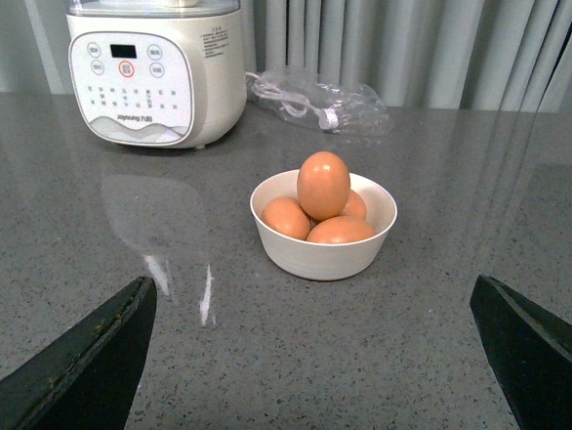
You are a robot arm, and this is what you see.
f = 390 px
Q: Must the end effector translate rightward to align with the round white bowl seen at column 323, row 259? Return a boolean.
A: true
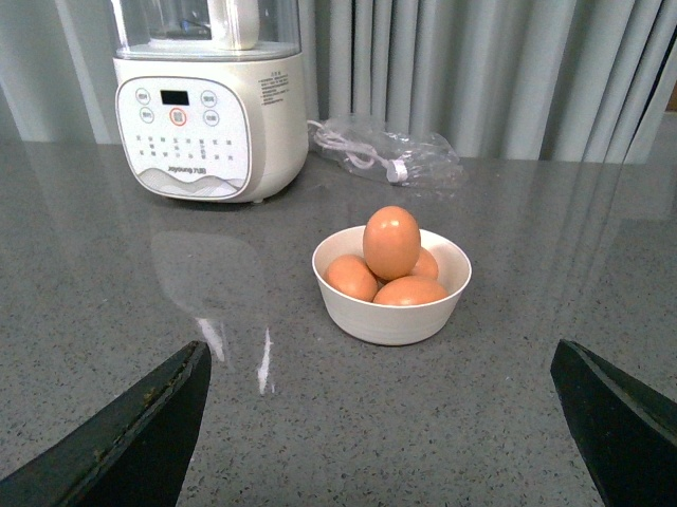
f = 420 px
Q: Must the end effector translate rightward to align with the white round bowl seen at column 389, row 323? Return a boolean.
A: true
